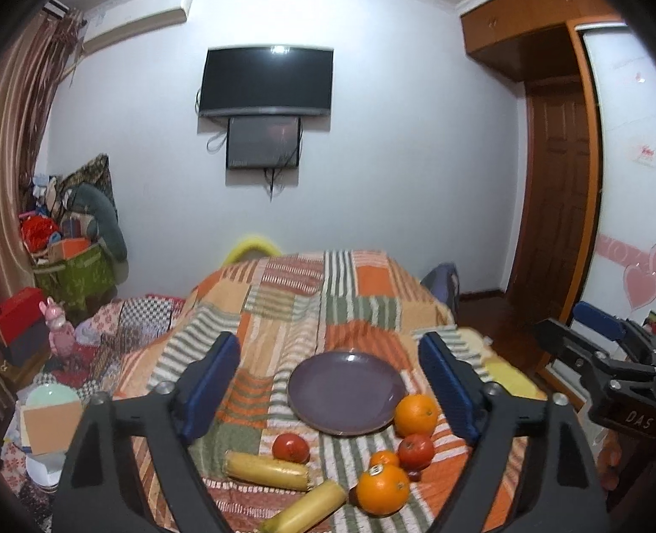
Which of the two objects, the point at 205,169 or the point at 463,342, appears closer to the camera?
the point at 463,342

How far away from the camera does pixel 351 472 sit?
246 mm

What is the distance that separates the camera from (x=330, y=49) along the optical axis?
1.099 metres

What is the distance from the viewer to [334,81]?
1240 mm

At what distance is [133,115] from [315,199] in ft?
4.191

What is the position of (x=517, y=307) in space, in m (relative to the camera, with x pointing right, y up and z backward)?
(1.674, -0.365, -1.840)

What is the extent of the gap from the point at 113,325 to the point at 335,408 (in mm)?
894

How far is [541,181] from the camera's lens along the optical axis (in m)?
1.486

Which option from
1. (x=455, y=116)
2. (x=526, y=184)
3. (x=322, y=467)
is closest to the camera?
(x=322, y=467)

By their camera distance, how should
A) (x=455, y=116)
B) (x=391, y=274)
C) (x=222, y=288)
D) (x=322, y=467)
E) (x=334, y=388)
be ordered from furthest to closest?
(x=455, y=116)
(x=391, y=274)
(x=222, y=288)
(x=334, y=388)
(x=322, y=467)

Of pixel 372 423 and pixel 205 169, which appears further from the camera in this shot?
pixel 205 169

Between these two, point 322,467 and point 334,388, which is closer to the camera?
point 322,467

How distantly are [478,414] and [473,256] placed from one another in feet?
6.982

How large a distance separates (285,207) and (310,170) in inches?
10.09

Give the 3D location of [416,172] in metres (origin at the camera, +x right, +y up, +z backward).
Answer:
(0.572, 0.606, -1.532)

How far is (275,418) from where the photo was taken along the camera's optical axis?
0.329 m

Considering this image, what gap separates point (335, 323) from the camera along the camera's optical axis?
1.973 feet

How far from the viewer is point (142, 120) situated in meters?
1.054

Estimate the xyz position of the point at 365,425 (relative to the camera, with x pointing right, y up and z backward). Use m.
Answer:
(0.053, -0.226, -0.317)

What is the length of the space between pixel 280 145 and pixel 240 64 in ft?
1.823

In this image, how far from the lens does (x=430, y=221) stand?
65.63 inches

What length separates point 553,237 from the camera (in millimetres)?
1451

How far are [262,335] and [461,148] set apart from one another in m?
1.778
